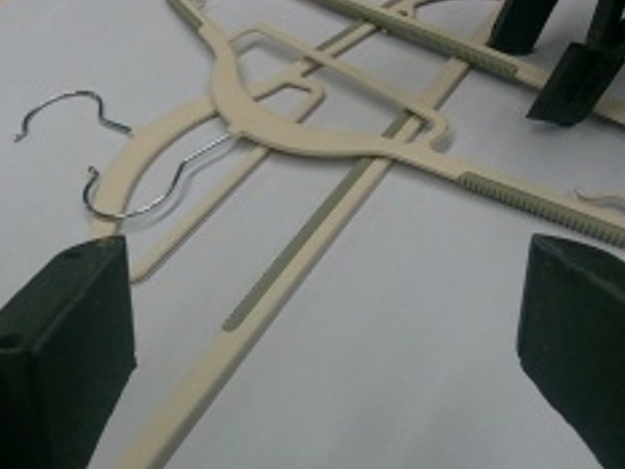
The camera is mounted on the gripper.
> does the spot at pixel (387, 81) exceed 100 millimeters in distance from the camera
yes
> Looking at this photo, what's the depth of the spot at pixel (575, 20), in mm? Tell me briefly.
The range from the camera to the spot at pixel (575, 20) is 341 millimeters.
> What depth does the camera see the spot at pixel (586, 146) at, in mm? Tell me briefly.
The distance between the lens and the spot at pixel (586, 146) is 268 millimeters.
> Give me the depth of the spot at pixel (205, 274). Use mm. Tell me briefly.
The spot at pixel (205, 274) is at a depth of 238 millimeters.
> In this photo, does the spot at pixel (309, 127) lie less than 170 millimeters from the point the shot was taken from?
no
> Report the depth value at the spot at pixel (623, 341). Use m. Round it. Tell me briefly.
In this image, the depth of the spot at pixel (623, 341) is roughly 0.08 meters.
